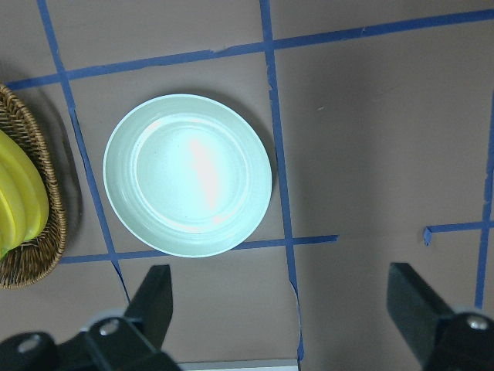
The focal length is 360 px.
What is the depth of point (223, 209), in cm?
44.2
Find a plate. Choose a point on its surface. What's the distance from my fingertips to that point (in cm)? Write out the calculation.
Where the fingertips would meet: pixel (279, 272), depth ~ 15.9 cm
Plate: pixel (187, 176), depth ~ 43.3 cm
Ahead = object depth - fingertip depth = 43.3 - 15.9 = 27.4 cm
Right of the fingertips ~ -9.0 cm
Down from the fingertips ~ -4.8 cm
Straight-line distance = sqrt(ahead**2 + right**2 + down**2) = sqrt(27.4**2 + (-9.0)**2 + (-4.8)**2) = 29.2 cm
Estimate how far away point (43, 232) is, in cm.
46.5
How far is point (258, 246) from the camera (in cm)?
46.6
